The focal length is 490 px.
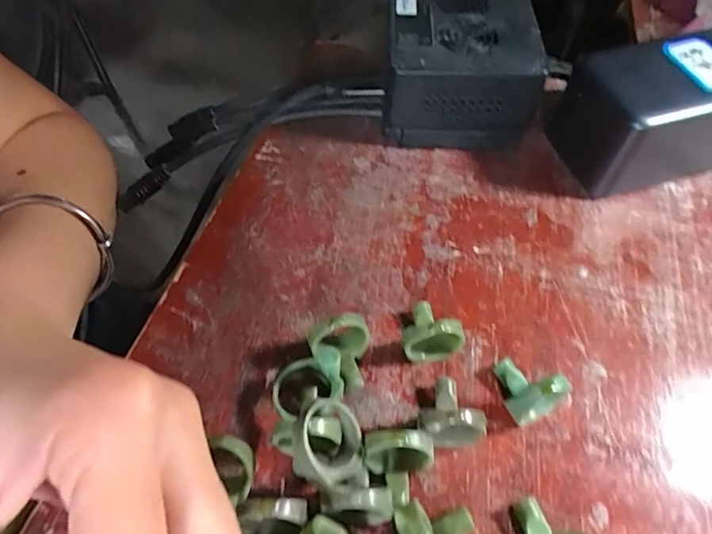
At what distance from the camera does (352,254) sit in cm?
23.1

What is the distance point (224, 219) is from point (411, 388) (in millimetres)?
124

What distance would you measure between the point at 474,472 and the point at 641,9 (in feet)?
1.345

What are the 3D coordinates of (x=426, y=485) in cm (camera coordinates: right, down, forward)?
(2.6, 7.9, 17.5)

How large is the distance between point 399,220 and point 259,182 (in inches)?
3.05

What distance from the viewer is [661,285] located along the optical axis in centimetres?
21.9

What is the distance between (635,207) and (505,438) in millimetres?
139

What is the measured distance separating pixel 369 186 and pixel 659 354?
152 millimetres

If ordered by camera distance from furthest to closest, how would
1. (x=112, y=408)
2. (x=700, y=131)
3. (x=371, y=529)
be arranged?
(x=700, y=131) → (x=371, y=529) → (x=112, y=408)

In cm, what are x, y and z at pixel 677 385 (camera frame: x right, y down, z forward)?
(12.9, 4.7, 19.4)

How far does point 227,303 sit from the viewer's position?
0.216 meters

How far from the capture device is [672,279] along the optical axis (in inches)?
8.67

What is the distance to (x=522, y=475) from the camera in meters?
0.176

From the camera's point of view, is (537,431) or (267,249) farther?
(267,249)

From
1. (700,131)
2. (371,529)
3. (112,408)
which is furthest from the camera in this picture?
(700,131)

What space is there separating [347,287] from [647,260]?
14.1 centimetres

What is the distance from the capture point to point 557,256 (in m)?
0.228

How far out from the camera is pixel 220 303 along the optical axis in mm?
216

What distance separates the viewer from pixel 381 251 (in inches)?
9.11

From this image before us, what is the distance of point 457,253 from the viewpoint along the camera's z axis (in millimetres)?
230

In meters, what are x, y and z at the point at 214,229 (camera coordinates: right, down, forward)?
(-0.070, -0.019, 0.239)

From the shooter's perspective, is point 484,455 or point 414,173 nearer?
point 484,455
